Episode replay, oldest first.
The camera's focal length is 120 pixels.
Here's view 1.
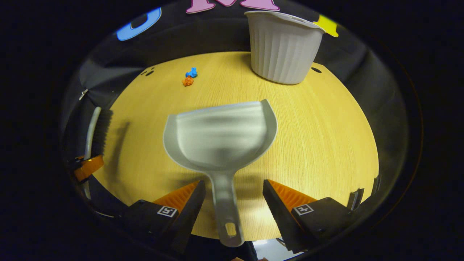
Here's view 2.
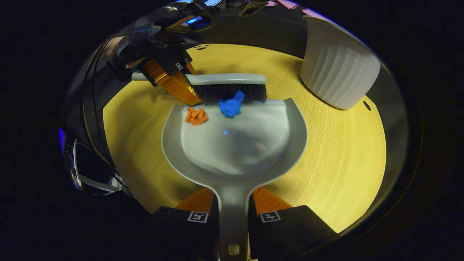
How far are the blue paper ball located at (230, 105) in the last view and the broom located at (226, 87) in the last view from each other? approx 3.5 centimeters
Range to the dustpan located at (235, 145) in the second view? Its depth is about 17.2 centimeters.
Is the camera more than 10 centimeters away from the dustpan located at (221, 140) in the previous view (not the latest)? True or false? True.
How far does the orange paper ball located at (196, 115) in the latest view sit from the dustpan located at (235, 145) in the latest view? Somewhere around 8.8 centimeters.
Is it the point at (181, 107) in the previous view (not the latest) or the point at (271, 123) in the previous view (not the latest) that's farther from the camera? The point at (181, 107) in the previous view (not the latest) is farther.
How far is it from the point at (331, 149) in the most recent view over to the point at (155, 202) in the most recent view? About 35.2 centimeters apart.
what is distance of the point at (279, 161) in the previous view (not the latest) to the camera Roughly 18.3 centimeters from the viewpoint.
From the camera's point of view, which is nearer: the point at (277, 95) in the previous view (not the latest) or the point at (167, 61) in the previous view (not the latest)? The point at (277, 95) in the previous view (not the latest) is the nearer one.
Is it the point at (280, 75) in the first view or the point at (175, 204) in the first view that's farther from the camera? It would be the point at (280, 75) in the first view.
